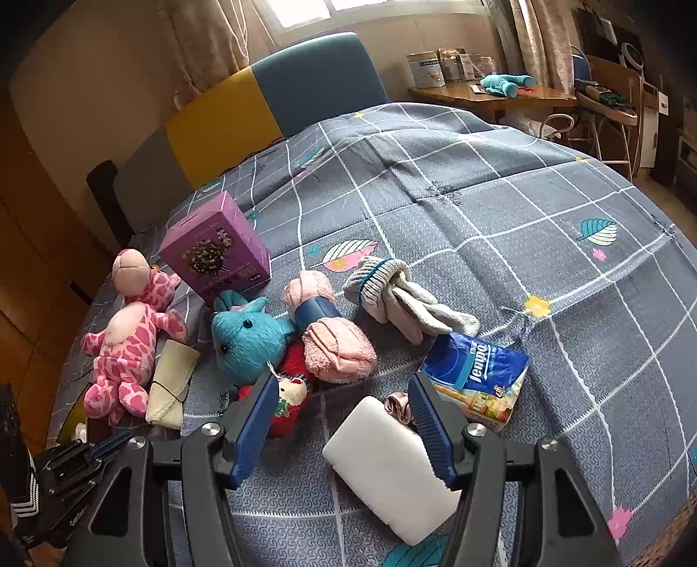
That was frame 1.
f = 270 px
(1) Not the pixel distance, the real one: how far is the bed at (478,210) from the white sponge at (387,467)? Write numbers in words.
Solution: twelve inches
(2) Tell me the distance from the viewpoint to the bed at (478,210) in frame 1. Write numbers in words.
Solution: eleven inches
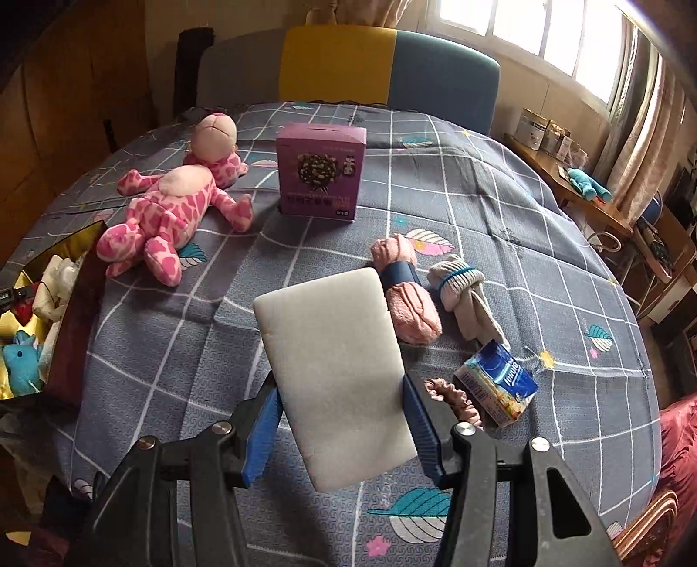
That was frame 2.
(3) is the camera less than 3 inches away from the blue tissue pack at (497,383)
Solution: no
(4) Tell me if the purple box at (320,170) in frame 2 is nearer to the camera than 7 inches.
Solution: no
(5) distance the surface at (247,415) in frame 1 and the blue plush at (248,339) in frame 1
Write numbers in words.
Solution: five inches
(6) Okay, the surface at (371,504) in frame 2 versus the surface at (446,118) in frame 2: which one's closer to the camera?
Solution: the surface at (371,504) in frame 2
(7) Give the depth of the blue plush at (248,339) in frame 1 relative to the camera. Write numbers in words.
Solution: eight inches
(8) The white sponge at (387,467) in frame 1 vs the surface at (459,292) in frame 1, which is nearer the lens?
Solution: the white sponge at (387,467) in frame 1
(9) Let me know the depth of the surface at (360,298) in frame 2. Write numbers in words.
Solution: four inches
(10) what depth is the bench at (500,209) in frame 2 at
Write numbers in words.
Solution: sixteen inches
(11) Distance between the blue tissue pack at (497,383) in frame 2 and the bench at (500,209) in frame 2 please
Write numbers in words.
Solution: fourteen inches
